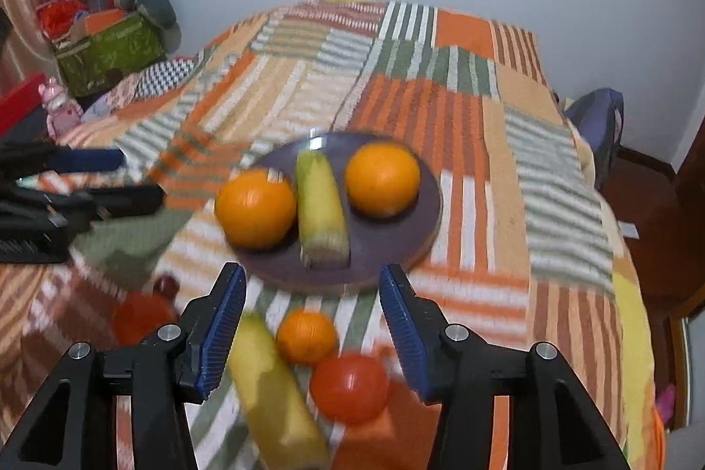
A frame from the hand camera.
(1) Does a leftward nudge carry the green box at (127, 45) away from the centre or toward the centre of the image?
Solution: away from the centre
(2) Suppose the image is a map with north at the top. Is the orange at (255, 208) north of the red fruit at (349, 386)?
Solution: yes
